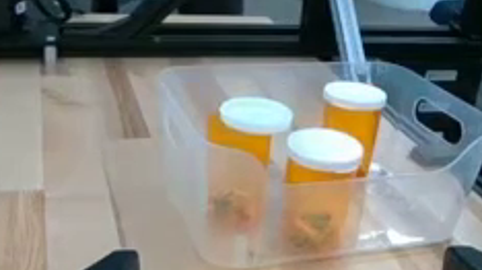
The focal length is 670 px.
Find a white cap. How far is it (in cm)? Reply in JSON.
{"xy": [326, 149], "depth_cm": 39.6}
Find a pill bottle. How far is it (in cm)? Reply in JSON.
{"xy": [353, 97], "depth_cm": 43.3}
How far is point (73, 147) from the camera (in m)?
0.53
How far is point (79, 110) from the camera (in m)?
0.60
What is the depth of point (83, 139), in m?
0.55
